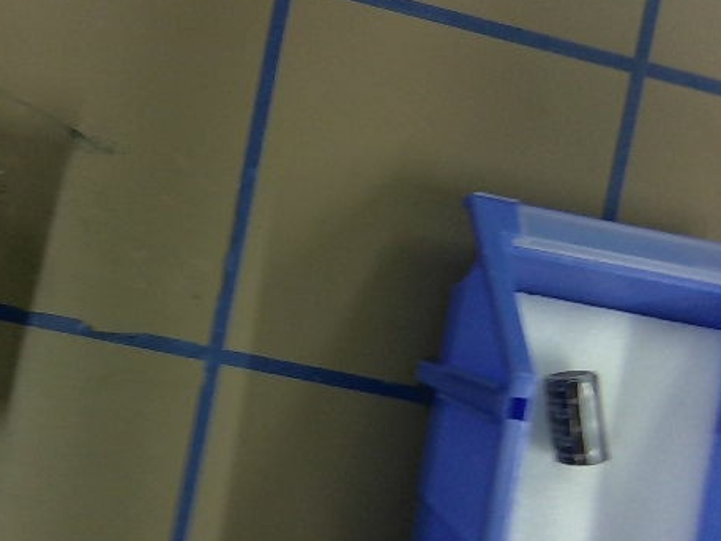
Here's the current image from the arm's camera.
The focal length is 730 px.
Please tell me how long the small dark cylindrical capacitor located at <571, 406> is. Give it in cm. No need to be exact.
6 cm.

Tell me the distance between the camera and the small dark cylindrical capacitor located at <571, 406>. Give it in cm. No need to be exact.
45 cm.

